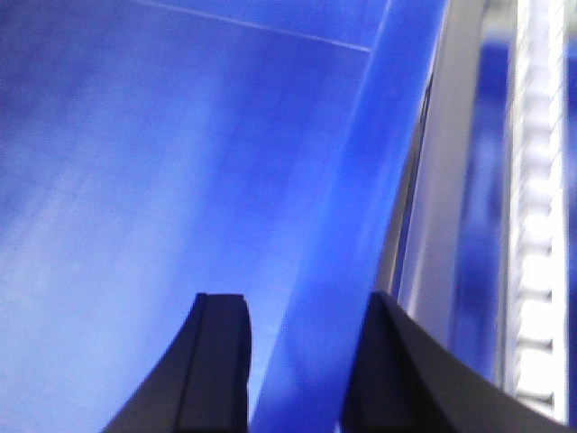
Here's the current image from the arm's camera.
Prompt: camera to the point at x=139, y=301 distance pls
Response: It's about 24.8 cm away.

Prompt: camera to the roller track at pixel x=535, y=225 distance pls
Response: I'd say 37.2 cm.

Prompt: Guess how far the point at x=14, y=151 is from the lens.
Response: 30.9 cm or so.

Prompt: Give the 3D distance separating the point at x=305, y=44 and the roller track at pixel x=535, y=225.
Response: Somewhere around 24.0 cm.

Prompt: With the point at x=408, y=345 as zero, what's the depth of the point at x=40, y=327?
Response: About 15.7 cm.

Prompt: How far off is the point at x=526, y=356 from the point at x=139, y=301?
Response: approx 26.5 cm

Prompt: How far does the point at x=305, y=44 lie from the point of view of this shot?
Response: It's 31.3 cm away.

